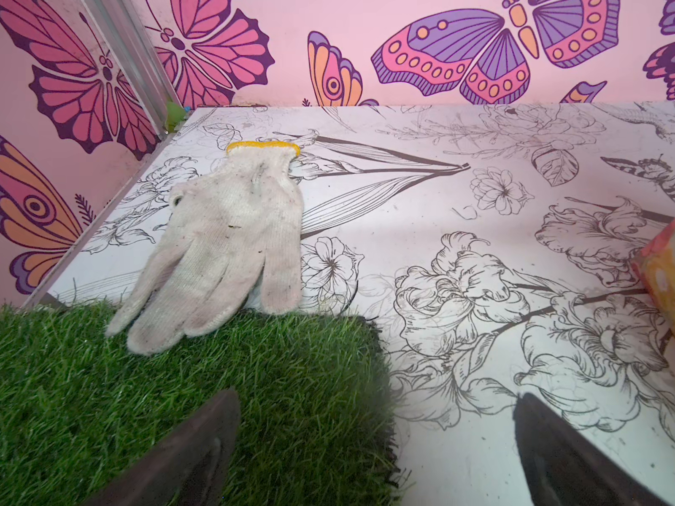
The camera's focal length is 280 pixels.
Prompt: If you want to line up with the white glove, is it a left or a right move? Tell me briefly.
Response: In the photo, the white glove is found to the left of the gripper.

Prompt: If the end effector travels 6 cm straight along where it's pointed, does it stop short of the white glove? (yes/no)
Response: yes

